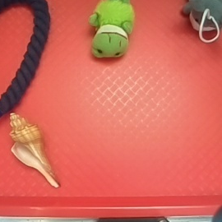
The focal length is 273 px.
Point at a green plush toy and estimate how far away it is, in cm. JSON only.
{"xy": [113, 21], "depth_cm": 26.4}
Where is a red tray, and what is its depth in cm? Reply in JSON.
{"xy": [189, 146], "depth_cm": 28.5}
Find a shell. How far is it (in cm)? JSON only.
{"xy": [31, 149], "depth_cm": 26.0}
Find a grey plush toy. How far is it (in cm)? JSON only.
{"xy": [211, 11], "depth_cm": 25.1}
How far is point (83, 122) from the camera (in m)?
0.285
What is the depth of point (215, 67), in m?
0.293
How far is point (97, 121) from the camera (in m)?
0.285
